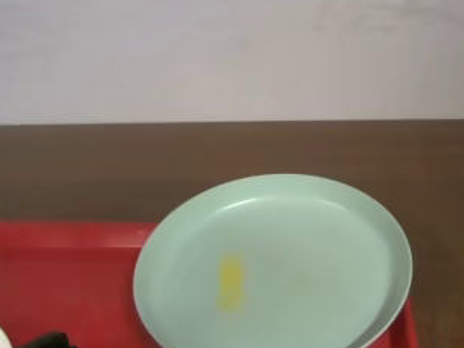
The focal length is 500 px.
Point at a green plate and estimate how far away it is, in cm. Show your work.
Position in the image: (273, 277)
Endpoints: (135, 277), (409, 277)
Apparent size = 409 - 135 = 274 px
Actual size ≈ 18.3 cm
Distance = focal length × actual size / apparent size = 500 × 18.3 / 274 = 33.4 cm
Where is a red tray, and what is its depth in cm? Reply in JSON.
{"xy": [40, 273], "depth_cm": 37.2}
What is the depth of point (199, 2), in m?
0.556
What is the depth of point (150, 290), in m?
0.329
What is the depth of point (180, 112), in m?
0.623
